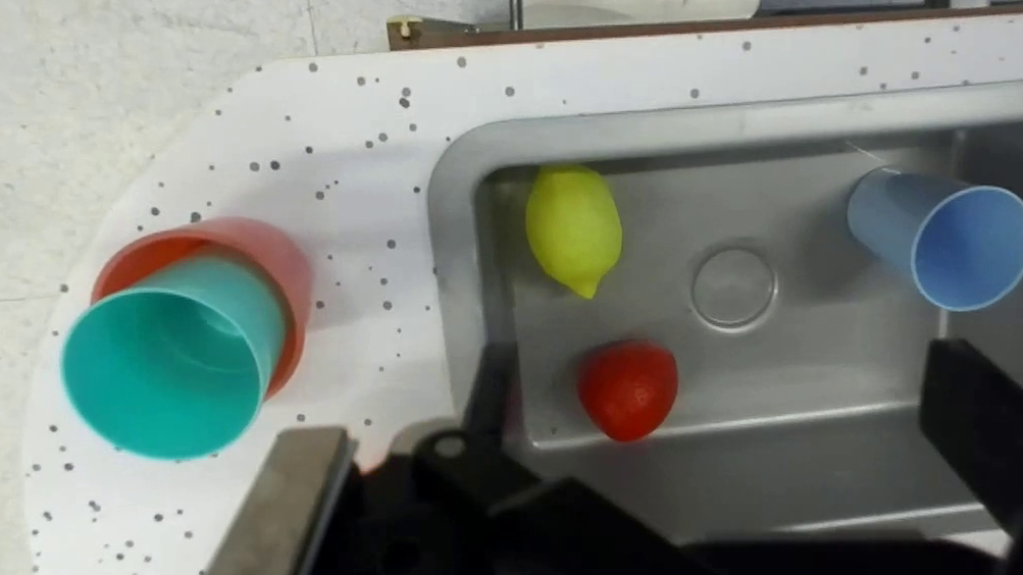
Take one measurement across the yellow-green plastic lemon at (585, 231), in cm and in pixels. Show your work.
True size ≈ 3.7 cm
Edges: (526, 231), (621, 231)
Size in the image = 621 - 526 = 95 px
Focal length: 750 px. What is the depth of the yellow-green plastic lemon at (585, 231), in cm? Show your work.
Distance from the camera = focal length · true size / size in the image = 750 · 3.7 / 95 = 29.2 cm
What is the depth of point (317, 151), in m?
0.250
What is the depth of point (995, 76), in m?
0.260
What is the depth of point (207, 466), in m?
0.270
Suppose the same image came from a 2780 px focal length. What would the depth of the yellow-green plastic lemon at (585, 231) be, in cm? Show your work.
Distance from the camera = focal length · true size / size in the image = 2780 · 3.7 / 95 = 108.3 cm
